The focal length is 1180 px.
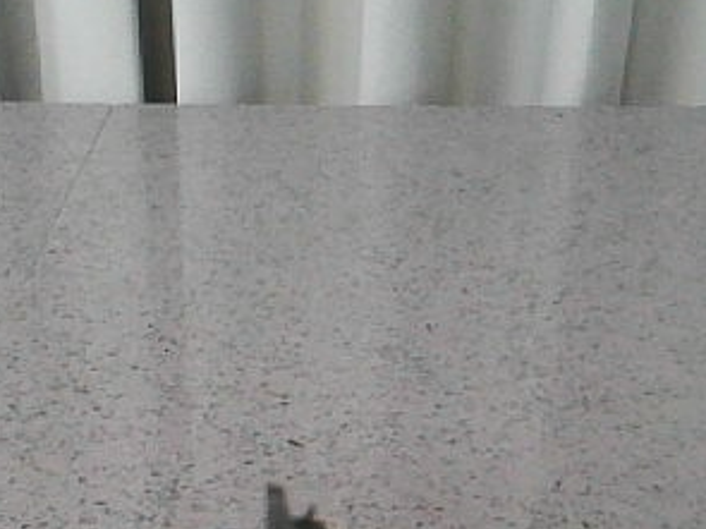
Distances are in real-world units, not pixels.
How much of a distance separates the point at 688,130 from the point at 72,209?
1.168 feet

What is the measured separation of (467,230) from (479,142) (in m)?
0.12

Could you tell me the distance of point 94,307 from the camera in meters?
0.49

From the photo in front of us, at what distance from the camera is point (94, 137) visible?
2.193 ft

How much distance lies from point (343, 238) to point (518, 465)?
0.18 metres

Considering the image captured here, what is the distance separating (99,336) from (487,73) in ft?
1.19

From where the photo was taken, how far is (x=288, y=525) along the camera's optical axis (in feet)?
0.36

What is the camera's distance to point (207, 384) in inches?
17.35

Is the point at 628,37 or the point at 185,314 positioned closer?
the point at 185,314

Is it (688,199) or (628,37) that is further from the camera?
(628,37)

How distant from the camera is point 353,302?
0.50 metres

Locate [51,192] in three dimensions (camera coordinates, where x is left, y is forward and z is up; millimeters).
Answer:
(155, 598, 37)

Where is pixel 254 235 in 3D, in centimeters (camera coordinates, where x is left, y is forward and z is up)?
(4.7, 55.8, 1.4)

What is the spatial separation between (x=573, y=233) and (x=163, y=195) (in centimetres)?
20.3

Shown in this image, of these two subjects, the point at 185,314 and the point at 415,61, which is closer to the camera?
the point at 185,314

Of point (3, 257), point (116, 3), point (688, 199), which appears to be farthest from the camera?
point (116, 3)

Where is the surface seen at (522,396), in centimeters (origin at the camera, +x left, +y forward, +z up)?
(-6.2, 44.2, -4.9)

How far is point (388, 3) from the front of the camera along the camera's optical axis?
709 millimetres

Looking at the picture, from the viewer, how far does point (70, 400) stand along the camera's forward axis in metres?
0.43

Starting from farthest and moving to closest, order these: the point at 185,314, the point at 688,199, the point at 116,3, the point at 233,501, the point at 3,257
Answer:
the point at 116,3
the point at 688,199
the point at 3,257
the point at 185,314
the point at 233,501

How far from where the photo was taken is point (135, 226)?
565mm

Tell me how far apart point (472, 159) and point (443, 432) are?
263 millimetres

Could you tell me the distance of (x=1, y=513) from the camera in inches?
14.46
